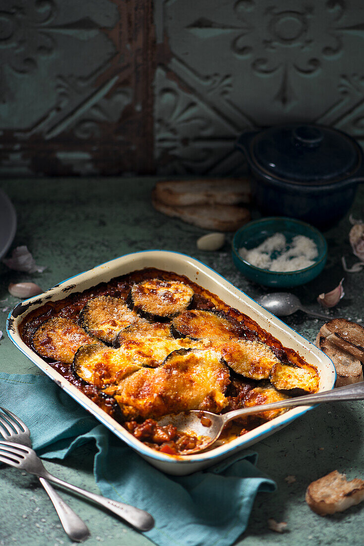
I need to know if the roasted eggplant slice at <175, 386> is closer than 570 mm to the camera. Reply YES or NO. NO
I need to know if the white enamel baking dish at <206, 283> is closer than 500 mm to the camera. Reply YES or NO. NO
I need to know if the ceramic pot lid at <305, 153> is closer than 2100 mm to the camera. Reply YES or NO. YES
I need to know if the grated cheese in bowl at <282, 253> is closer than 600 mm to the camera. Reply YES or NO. NO
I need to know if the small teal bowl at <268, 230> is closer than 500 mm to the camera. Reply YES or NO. NO
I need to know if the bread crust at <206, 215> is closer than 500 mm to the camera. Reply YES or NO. NO
